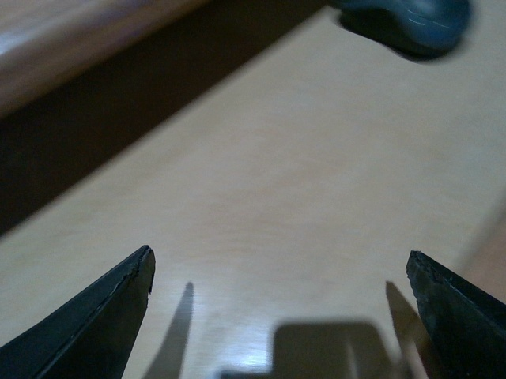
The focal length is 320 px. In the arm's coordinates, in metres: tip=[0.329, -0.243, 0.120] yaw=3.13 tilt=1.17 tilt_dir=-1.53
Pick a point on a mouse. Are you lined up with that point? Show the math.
Mouse: at (417, 27)
Where the gripper would land if it went straight down: (282, 306)
Error right in the image ≈ 0.097 m
Error up in the image ≈ 0.168 m
Image right, in the arm's axes = (cos(yaw), sin(yaw)) = (cos(3.13), sin(3.13)) = (-1.000, 0.012)
Image up, in the arm's axes = (-sin(yaw), cos(yaw)) = (-0.012, -1.000)
Move = error right · image right + error up · image up = 0.097 · (-1.000, 0.012) + 0.168 · (-0.012, -1.000) = (-0.099, -0.167) m
Goal = tip + move = (0.329, -0.243) + (-0.099, -0.167) = (0.230, -0.410) m
Length of the move = √((-0.099)² + (-0.167)²) = 0.194 m
Lined up (within 0.02 m)? 0.194 ≥ 0.02, so no
